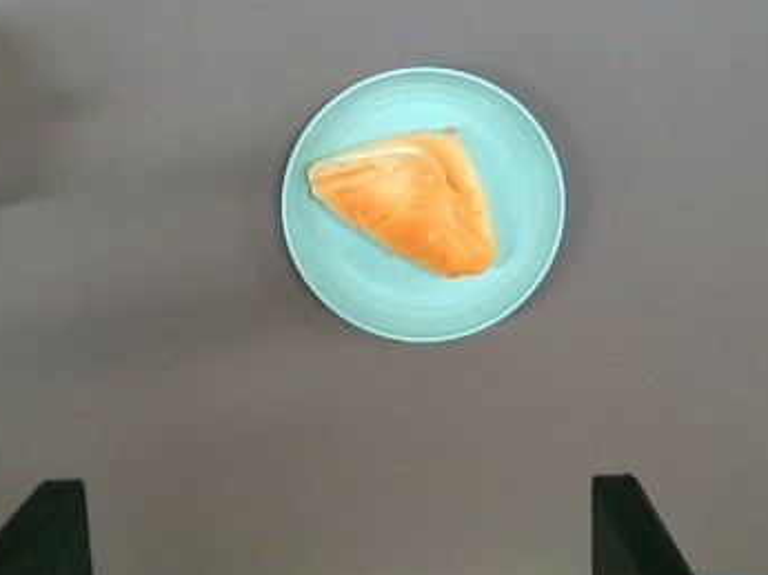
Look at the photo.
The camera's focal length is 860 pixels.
Compared to 290 millimeters, is the green plate wider?
No.
